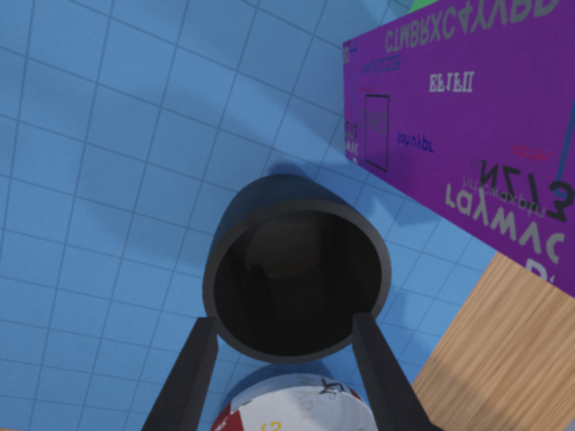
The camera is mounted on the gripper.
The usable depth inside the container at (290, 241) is 2.2 in.
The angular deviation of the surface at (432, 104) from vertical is 0°.
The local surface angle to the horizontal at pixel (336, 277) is 84°.
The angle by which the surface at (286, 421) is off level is 0°.
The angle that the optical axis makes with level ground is 67°.
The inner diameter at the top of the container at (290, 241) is 2.7 in.
